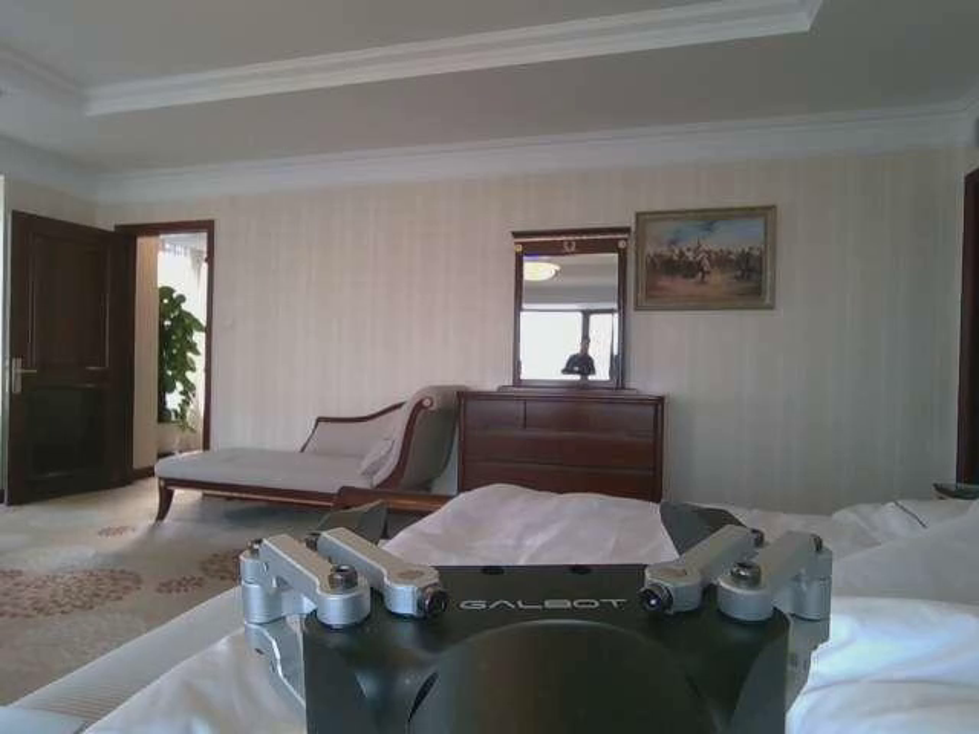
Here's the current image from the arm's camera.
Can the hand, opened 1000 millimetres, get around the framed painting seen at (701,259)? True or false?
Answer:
true
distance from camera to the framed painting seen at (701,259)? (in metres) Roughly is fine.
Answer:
3.51 metres
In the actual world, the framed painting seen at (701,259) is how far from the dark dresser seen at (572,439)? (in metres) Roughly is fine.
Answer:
1.32 metres
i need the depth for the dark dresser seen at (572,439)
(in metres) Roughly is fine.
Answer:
3.26 metres
